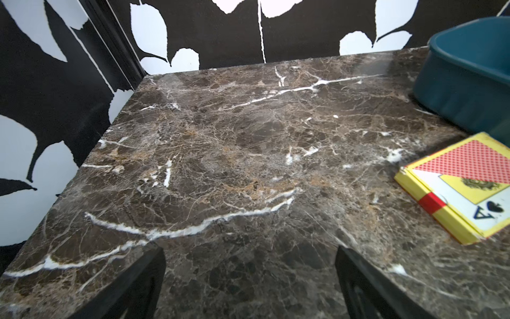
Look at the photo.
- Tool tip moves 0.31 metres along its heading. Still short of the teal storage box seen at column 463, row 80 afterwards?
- no
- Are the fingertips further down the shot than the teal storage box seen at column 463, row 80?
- yes
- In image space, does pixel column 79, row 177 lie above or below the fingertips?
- above
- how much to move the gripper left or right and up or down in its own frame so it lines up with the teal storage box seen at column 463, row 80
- right 22.1 centimetres; up 6.9 centimetres
